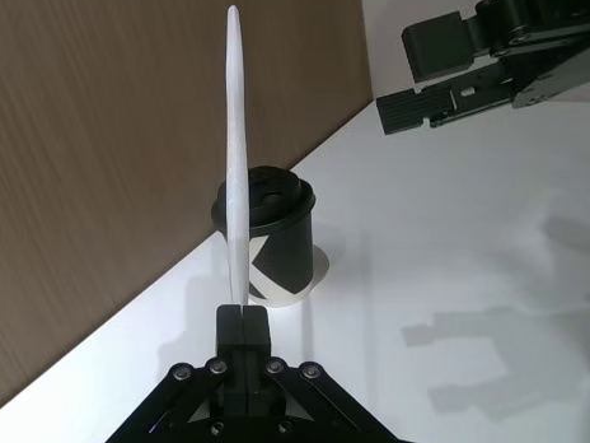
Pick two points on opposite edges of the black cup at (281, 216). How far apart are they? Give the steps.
Real size ≈ 12.2 cm
Edge pixels: (281, 168), (282, 304)
Apparent size = √((282 − 281)² + (304 − 168)²) = 136 px
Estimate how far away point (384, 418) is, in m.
0.337
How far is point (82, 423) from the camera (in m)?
0.395
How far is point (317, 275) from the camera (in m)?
0.482
